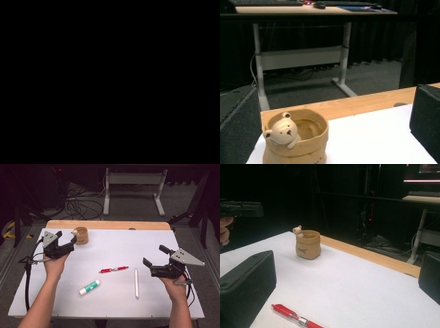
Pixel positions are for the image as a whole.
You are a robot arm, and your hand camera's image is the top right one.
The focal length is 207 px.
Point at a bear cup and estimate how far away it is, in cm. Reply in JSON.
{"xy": [295, 149], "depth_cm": 22.7}
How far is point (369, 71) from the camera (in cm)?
235.6
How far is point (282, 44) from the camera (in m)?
1.97
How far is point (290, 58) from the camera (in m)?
1.69
